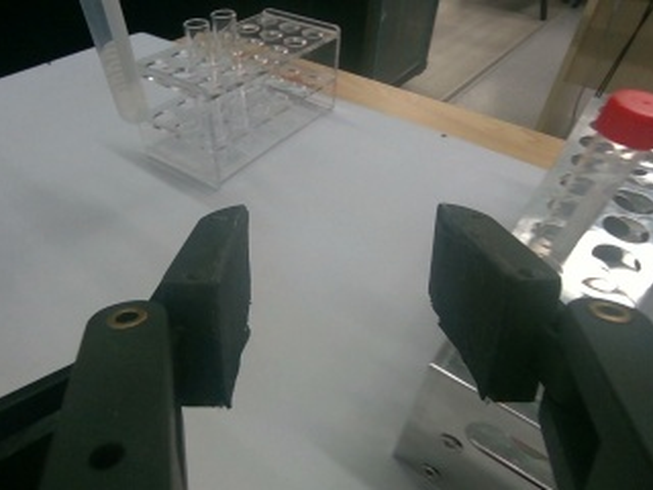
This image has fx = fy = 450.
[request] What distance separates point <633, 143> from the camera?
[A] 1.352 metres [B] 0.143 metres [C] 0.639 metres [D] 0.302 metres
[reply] B
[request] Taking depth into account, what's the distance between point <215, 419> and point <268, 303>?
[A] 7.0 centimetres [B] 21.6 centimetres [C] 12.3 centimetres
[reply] A
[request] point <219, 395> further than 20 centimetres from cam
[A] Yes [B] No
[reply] B
